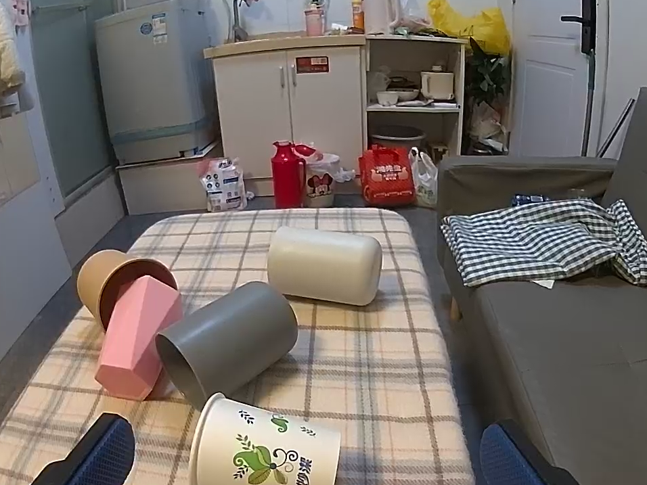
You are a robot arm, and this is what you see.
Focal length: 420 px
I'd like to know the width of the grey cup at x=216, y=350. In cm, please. 6.6 centimeters
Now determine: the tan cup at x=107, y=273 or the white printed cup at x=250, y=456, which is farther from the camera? the tan cup
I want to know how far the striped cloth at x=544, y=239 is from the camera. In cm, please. 84.5 centimeters
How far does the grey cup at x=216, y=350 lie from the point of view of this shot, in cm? 29.4 centimeters
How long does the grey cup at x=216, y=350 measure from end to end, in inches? 4.5 inches
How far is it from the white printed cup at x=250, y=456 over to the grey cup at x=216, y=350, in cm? 9.9 centimeters
